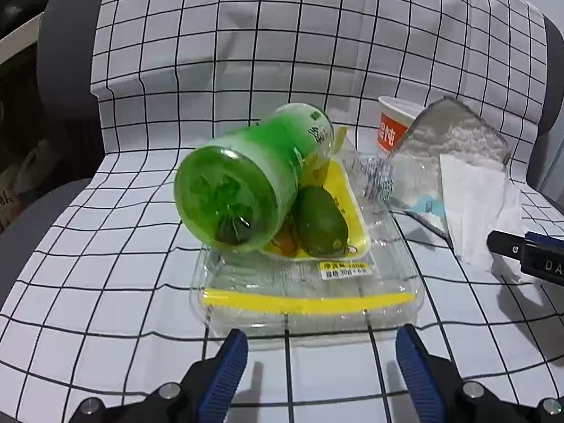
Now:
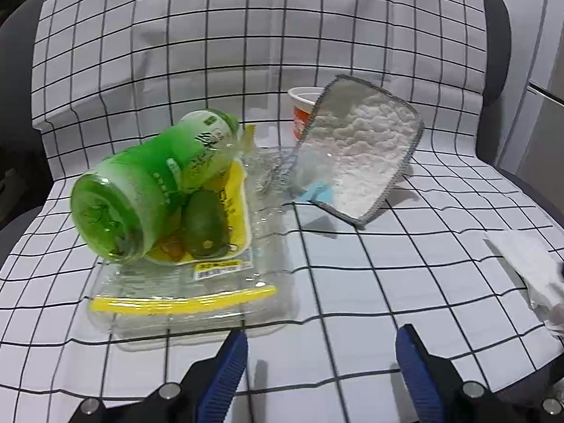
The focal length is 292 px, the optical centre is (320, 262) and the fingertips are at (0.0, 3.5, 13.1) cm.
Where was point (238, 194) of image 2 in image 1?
[345, 195]
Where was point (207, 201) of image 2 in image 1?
[325, 198]
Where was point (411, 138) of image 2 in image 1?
[497, 165]
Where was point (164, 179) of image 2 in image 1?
[295, 168]
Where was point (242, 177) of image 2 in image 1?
[345, 178]
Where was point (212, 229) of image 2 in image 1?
[339, 228]
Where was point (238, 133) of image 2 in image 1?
[334, 133]
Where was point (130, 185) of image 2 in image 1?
[270, 167]
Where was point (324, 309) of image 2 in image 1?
[441, 317]
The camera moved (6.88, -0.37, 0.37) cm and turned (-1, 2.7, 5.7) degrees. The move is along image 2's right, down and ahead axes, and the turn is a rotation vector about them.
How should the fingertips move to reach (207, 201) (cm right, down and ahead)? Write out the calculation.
Same point in image 1: (325, 198)
Lens distortion: too large to triangulate
Depth by eye ≈ 18.7 cm
Right of the camera ≈ -7.8 cm
Down from the camera ≈ -4.2 cm
From the fingertips = (right, down, depth) - fingertips = (-7.8, -4.2, 18.7) - (0.0, 3.5, 13.1) = (-7.8, -7.7, 5.6) cm
Would the fingertips close on that exact spot? no
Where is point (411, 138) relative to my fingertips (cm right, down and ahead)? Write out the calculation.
Same point in image 1: (497, 165)
Lens distortion: too large to triangulate
Depth by eye ≈ 23.9 cm
Right of the camera ≈ 8.3 cm
Down from the camera ≈ -11.3 cm
From the fingertips = (right, down, depth) - fingertips = (8.3, -11.3, 23.9) - (0.0, 3.5, 13.1) = (8.3, -14.8, 10.8) cm
Would the fingertips close on that exact spot? no
